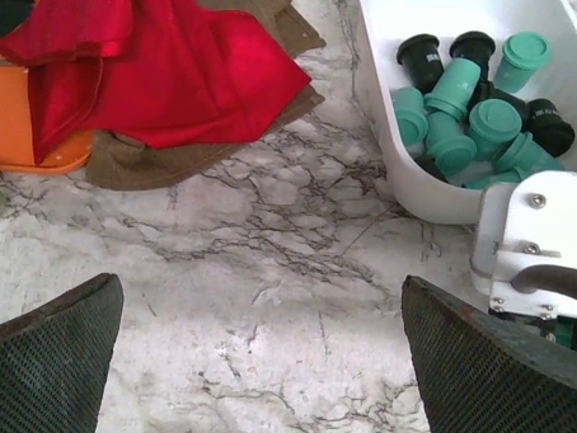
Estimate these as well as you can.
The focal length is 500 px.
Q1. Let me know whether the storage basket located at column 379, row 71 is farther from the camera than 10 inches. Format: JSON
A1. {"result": true}

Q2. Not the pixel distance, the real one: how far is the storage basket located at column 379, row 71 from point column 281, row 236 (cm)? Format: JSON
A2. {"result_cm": 13.6}

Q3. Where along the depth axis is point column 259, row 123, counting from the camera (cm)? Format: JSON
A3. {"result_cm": 39.9}

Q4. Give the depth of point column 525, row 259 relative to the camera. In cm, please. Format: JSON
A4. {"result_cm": 17.8}

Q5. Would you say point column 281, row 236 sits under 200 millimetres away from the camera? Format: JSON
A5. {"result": false}

